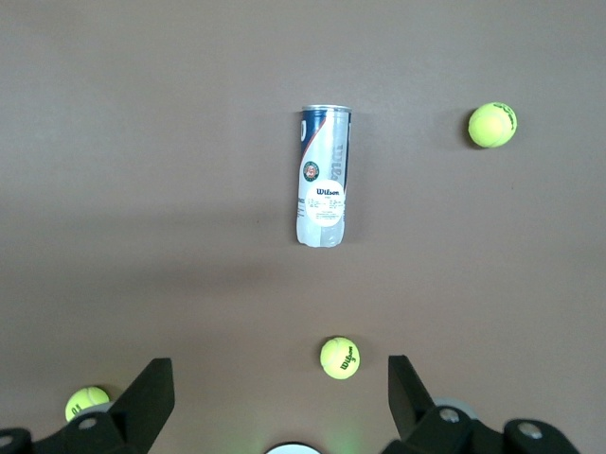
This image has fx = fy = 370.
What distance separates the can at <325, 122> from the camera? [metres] around 0.516 metres
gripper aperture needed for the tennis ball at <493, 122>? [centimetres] around 6.6 centimetres
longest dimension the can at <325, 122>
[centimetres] around 20.6 centimetres
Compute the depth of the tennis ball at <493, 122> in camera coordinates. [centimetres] around 54.1 centimetres
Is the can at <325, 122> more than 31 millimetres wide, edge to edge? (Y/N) Y
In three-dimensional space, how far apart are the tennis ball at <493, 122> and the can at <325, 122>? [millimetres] around 253 millimetres
